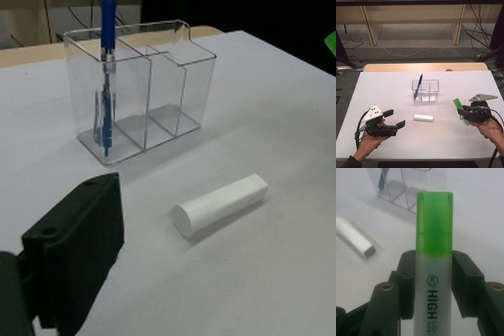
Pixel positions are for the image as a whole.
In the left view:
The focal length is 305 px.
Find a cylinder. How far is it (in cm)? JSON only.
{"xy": [220, 203], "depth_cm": 24.3}
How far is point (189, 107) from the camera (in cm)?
31.4
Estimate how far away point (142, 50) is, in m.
0.300
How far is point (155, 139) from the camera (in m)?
0.305
